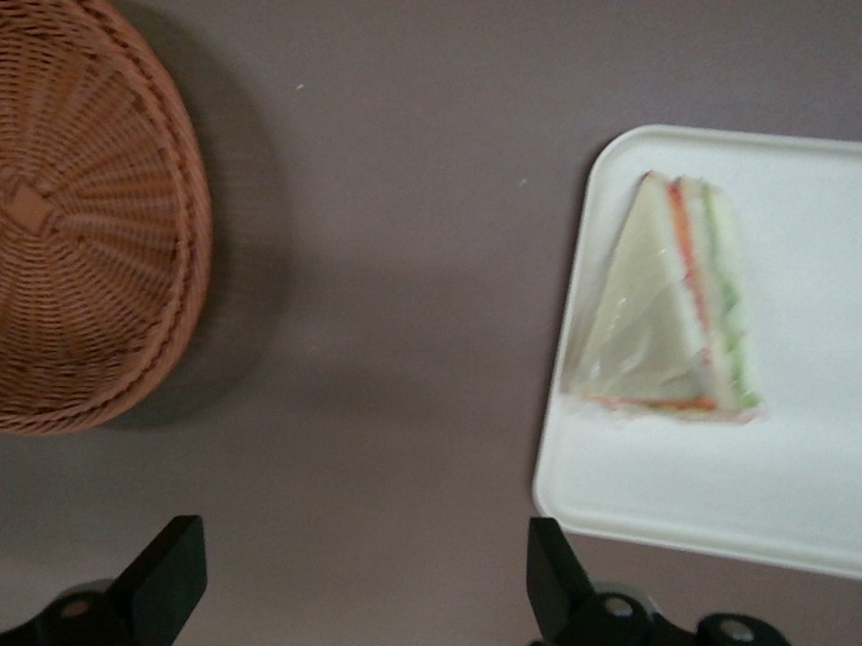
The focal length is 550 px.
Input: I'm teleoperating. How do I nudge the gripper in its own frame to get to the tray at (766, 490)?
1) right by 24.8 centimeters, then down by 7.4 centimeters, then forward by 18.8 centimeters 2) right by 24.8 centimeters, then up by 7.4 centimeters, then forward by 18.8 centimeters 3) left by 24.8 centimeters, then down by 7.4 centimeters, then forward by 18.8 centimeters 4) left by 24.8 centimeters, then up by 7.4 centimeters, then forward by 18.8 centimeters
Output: 1) right by 24.8 centimeters, then down by 7.4 centimeters, then forward by 18.8 centimeters
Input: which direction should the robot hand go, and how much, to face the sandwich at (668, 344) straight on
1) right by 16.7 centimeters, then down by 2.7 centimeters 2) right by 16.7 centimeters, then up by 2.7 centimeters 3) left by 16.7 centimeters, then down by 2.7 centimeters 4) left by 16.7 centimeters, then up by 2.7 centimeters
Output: 2) right by 16.7 centimeters, then up by 2.7 centimeters
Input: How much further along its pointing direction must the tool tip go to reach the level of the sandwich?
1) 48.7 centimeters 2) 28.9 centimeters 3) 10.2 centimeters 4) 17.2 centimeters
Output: 4) 17.2 centimeters
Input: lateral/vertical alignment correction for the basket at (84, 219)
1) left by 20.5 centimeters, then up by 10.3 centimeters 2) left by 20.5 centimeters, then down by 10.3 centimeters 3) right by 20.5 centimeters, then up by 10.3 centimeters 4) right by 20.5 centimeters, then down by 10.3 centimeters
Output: 1) left by 20.5 centimeters, then up by 10.3 centimeters
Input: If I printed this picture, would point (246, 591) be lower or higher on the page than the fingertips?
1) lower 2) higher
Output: 1) lower
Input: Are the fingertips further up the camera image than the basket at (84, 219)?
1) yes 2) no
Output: 2) no
